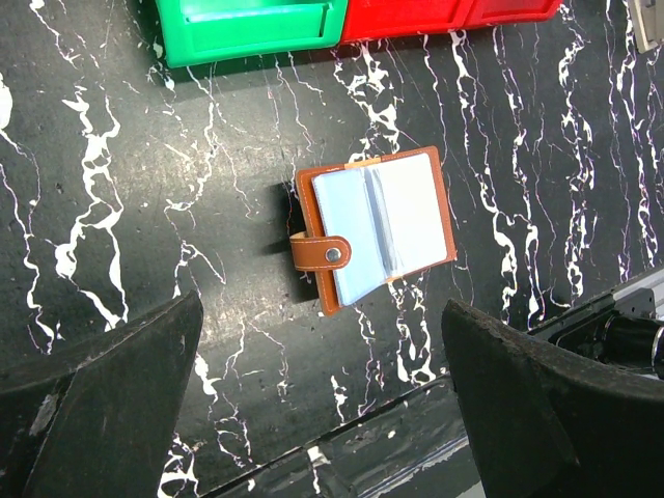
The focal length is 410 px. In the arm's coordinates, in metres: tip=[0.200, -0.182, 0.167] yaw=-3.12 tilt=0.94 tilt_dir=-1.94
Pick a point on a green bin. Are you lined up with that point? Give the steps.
Green bin: at (203, 30)
Spot straight below the gripper: (222, 272)
Gap right in the image ~ -0.022 m
Gap up in the image ~ 0.144 m
Image right, in the arm's axes = (cos(yaw), sin(yaw)) = (cos(-3.12), sin(-3.12)) = (-1.000, -0.022)
Image up, in the arm's axes = (-sin(yaw), cos(yaw)) = (0.022, -1.000)
Move = gap right * image right + gap up * image up = -0.022 * (-1.000, -0.022) + 0.144 * (0.022, -1.000) = (0.025, -0.144) m
Goal = tip + move = (0.200, -0.182) + (0.025, -0.144) = (0.225, -0.326) m
Distance to move = sqrt(0.025**2 + (-0.144)**2) = 0.146 m
Lined up (within 0.02 m)? 0.146 >= 0.02, so no
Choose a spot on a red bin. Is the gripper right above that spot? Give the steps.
Red bin: at (371, 20)
Spot straight below the gripper: (222, 272)
Gap right in the image ~ 0.094 m
Gap up in the image ~ 0.179 m
Image right, in the arm's axes = (cos(yaw), sin(yaw)) = (cos(-3.12), sin(-3.12)) = (-1.000, -0.022)
Image up, in the arm's axes = (-sin(yaw), cos(yaw)) = (0.022, -1.000)
Move = gap right * image right + gap up * image up = 0.094 * (-1.000, -0.022) + 0.179 * (0.022, -1.000) = (-0.090, -0.181) m
Goal = tip + move = (0.200, -0.182) + (-0.090, -0.181) = (0.110, -0.363) m
Distance to move = sqrt((-0.090)**2 + (-0.181)**2) = 0.202 m
Lined up (within 0.02 m)? 0.202 >= 0.02, so no
